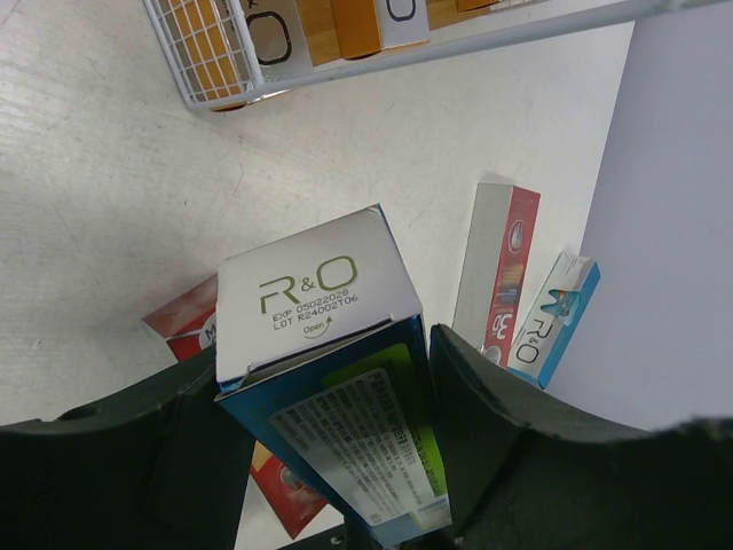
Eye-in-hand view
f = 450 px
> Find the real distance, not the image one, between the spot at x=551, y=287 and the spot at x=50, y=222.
roughly 22 inches
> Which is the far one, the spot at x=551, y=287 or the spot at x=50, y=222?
The spot at x=551, y=287, I'd say.
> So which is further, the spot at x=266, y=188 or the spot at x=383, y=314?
I'd go with the spot at x=266, y=188.
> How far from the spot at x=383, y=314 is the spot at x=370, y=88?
It comes to 11 inches.
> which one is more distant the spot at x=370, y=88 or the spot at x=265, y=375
The spot at x=370, y=88 sits farther back.
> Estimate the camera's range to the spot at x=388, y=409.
The spot at x=388, y=409 sits about 5 inches away.
